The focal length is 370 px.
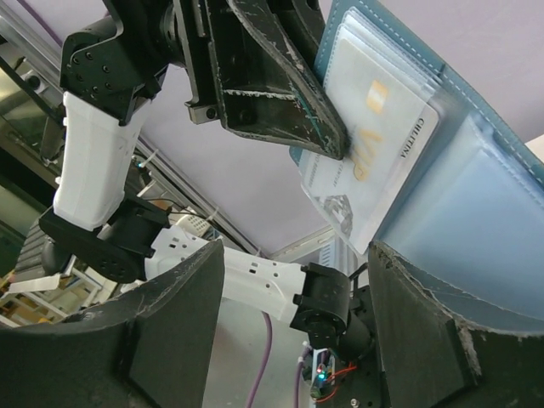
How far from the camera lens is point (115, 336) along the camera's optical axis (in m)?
0.06

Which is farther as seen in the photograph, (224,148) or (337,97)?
(224,148)

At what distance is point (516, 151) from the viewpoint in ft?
0.32

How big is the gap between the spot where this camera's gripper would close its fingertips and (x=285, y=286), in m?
0.32

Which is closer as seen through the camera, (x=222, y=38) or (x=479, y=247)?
(x=479, y=247)

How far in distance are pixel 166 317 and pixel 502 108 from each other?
0.68 m

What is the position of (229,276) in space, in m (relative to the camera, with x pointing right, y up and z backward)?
(-0.051, -0.090, -0.458)

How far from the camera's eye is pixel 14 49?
64.4 centimetres

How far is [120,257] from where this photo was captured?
0.44 m

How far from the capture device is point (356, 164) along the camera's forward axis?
155 millimetres

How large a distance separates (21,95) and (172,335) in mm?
626

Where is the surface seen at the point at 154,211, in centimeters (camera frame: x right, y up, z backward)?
(-15.3, -0.9, -49.1)

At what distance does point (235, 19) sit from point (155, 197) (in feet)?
2.07

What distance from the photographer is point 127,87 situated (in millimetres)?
296

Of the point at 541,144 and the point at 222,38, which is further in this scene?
the point at 541,144

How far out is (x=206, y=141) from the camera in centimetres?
72.6

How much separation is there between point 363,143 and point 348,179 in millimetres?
21

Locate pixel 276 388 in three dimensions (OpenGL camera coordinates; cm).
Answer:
(0.8, -29.3, -57.9)

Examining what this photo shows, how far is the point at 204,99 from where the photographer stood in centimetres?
21.4

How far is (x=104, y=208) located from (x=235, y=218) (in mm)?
431

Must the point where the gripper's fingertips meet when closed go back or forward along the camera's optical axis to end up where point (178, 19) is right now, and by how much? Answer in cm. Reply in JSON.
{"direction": "forward", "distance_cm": 5.0}

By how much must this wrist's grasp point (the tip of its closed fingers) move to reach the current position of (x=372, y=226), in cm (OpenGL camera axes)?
(3.5, 0.7, -0.9)

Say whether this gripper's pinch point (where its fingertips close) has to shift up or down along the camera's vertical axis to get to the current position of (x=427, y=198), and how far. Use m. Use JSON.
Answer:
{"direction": "up", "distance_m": 0.019}

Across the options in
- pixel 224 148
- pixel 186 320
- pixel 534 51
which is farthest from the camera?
pixel 224 148

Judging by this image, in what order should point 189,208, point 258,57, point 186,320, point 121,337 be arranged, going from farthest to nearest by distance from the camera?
1. point 189,208
2. point 258,57
3. point 186,320
4. point 121,337

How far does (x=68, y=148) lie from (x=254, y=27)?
0.27 m

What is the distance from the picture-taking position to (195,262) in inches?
4.61
